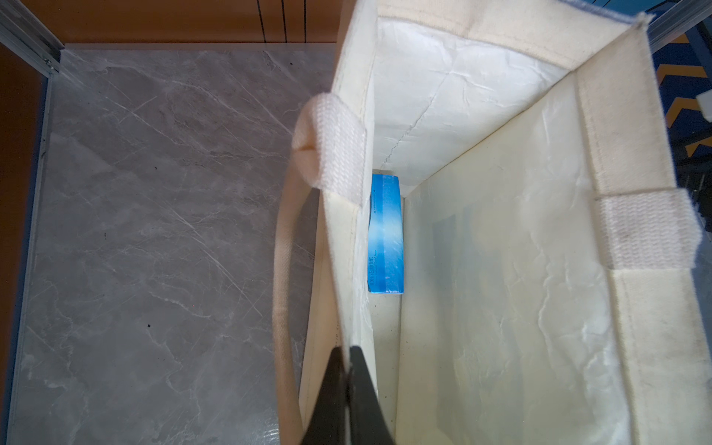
The 3D distance between the spot at <611, 58> and the spot at <115, 169> comes to 52 centimetres.
The estimated depth of the spot at <353, 279> from the camera is 10 centimetres.
The estimated distance from the spot at <526, 409> to the spot at <353, 279> is 19 centimetres.
As far as I can tell, the spot at <623, 38> is 13 centimetres from the camera.
The distance between the lens and the spot at <611, 58> is 14 centimetres.
The z-distance from the camera to the spot at <129, 327> is 31 centimetres.
